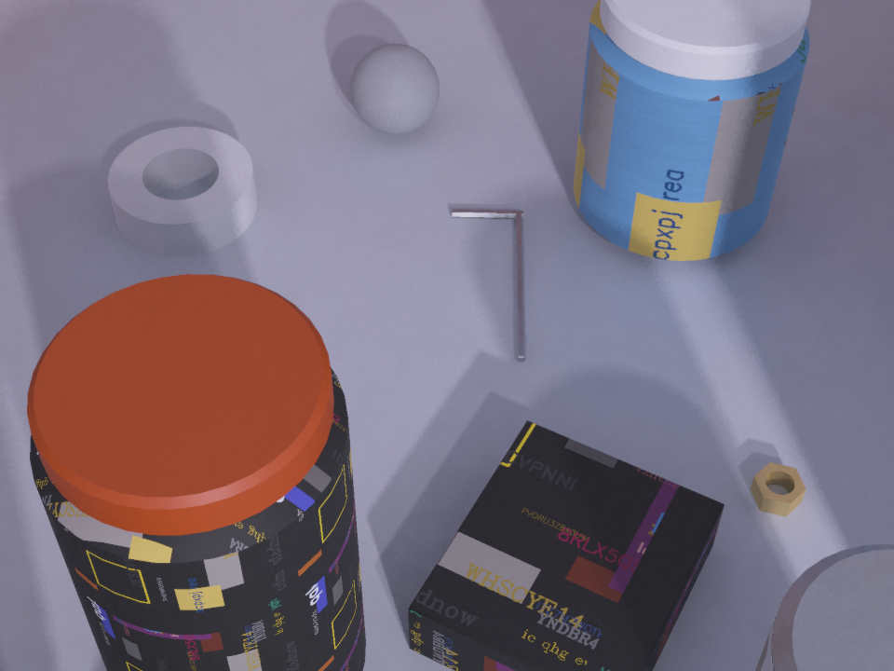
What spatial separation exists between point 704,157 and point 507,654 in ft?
0.682

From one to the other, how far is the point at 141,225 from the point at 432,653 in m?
0.223

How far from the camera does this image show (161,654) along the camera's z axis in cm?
36.6

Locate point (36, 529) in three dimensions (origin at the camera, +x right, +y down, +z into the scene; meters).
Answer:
(-0.144, 0.068, 0.484)

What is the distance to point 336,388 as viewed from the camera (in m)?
0.363

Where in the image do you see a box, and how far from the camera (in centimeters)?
(564, 565), 44.3 centimeters

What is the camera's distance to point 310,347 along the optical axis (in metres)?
0.348

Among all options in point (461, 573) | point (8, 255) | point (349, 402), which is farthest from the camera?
point (8, 255)

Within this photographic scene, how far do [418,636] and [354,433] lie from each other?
95 mm

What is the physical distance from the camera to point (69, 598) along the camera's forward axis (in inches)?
18.33

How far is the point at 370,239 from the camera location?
1.900ft

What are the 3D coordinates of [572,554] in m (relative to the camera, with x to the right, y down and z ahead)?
(0.041, 0.071, 0.446)

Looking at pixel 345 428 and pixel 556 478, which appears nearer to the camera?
pixel 345 428

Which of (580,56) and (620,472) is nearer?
(620,472)

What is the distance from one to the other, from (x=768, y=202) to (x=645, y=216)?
0.057 metres

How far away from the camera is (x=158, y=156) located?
0.585m

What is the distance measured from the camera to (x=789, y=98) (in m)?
0.519

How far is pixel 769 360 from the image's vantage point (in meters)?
0.537

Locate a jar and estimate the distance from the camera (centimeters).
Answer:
(201, 480), 32.1 centimeters
